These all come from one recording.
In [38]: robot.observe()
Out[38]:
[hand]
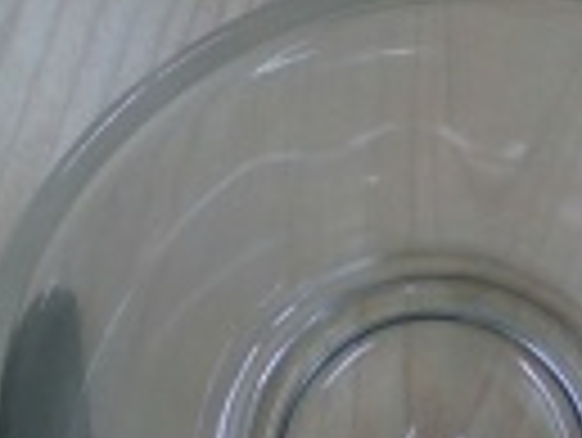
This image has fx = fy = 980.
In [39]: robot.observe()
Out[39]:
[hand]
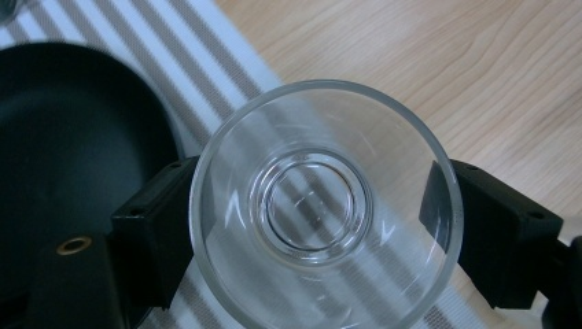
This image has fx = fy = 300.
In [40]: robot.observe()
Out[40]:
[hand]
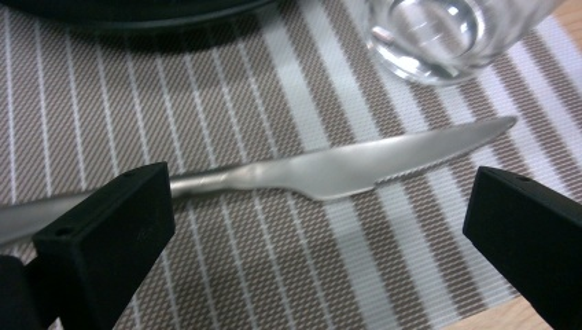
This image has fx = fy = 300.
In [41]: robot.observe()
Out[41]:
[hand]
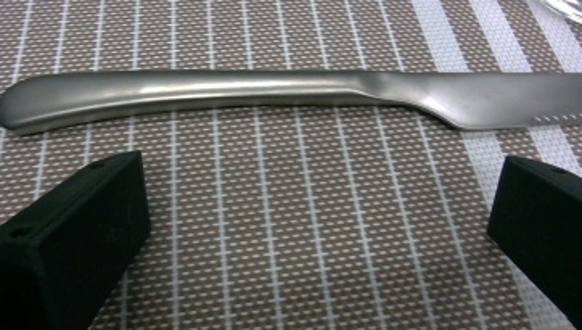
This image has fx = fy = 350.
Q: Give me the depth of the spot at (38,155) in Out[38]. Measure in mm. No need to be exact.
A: 166 millimeters
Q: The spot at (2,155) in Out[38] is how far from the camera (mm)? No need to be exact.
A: 167 millimeters
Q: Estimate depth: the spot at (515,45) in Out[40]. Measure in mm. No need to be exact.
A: 149 millimeters
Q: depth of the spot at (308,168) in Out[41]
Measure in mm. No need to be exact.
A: 104 millimeters
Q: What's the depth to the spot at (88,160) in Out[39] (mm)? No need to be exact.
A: 201 millimeters
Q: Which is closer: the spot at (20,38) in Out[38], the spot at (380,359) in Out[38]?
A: The spot at (380,359) in Out[38]
